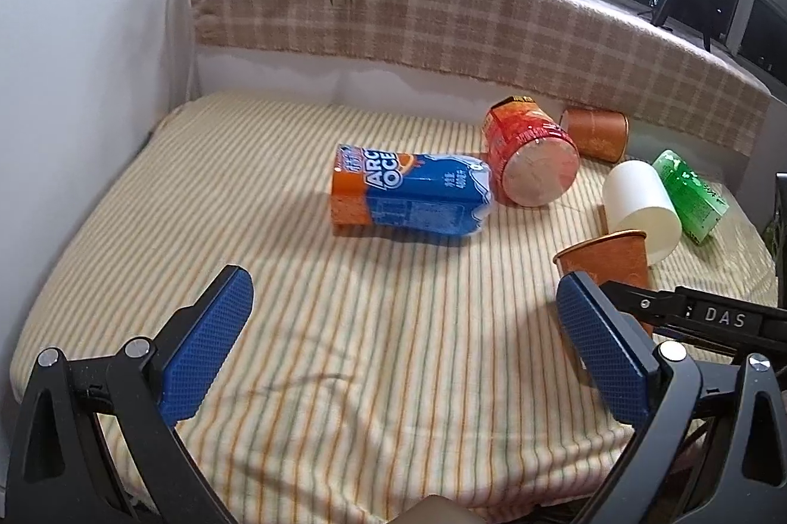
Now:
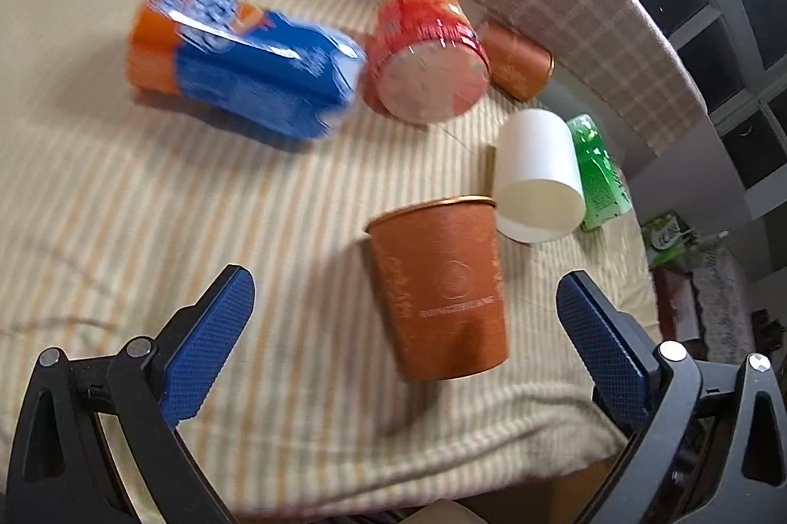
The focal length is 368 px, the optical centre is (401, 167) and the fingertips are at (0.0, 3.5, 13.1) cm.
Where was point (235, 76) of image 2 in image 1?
[410, 201]
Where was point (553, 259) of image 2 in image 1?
[676, 274]
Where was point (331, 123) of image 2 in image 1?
[482, 218]
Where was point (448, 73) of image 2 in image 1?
[549, 161]
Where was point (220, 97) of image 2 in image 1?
[403, 218]
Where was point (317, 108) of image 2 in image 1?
[470, 209]
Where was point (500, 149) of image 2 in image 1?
[606, 204]
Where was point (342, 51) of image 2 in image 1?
[473, 168]
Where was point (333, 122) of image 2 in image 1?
[483, 217]
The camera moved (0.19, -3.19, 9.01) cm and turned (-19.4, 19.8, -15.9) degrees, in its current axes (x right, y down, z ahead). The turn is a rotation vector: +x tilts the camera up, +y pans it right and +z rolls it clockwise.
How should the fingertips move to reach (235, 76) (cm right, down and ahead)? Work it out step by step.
In image 1: (410, 201)
Lens distortion: too large to triangulate
Depth ≈ 16.2 cm
Right of the camera ≈ -8.1 cm
Down from the camera ≈ -4.4 cm
Offset = (right, down, depth) - fingertips = (-8.1, -4.4, 16.2) - (0.0, 3.5, 13.1) = (-8.1, -7.9, 3.1) cm
Between the fingers? no
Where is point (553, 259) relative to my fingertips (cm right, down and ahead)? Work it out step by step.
In image 1: (676, 274)
Lens distortion: too large to triangulate
Depth ≈ 31.3 cm
Right of the camera ≈ 14.1 cm
Down from the camera ≈ 8.5 cm
Offset = (right, down, depth) - fingertips = (14.1, 8.5, 31.3) - (0.0, 3.5, 13.1) = (14.1, 5.0, 18.2) cm
Between the fingers? no
